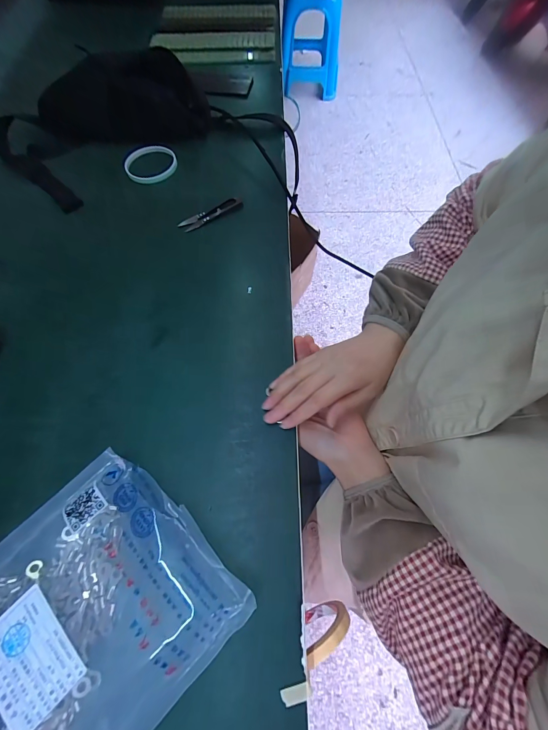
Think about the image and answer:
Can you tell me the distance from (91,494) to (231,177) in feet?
1.577

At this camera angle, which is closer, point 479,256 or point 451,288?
point 479,256

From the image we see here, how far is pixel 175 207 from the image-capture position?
44.4 centimetres

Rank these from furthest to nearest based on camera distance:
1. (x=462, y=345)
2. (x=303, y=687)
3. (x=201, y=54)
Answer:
(x=201, y=54), (x=303, y=687), (x=462, y=345)

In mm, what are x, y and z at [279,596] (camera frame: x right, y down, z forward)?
(5, 198, 264)

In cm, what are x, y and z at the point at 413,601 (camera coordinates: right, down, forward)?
(11.6, 19.6, 25.4)

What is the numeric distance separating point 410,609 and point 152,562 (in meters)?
0.215

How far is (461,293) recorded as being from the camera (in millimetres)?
225

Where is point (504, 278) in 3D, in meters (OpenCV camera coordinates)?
(0.150, -0.057, 0.189)

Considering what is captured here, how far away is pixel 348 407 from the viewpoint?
12.08 inches

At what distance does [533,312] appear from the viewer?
6.49 inches

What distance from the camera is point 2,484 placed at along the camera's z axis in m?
0.303

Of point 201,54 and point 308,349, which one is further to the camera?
point 201,54

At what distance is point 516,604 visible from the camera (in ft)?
0.571

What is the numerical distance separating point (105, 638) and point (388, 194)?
72.04 inches

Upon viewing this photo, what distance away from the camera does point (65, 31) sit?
641 millimetres

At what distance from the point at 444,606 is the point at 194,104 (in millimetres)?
707

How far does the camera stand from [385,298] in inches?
13.38

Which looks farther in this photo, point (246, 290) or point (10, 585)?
point (246, 290)

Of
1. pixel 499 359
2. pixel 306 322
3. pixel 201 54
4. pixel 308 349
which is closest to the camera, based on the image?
pixel 499 359

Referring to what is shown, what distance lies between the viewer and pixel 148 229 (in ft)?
1.394

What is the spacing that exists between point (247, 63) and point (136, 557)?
848 mm

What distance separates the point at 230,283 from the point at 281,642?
14.54 inches
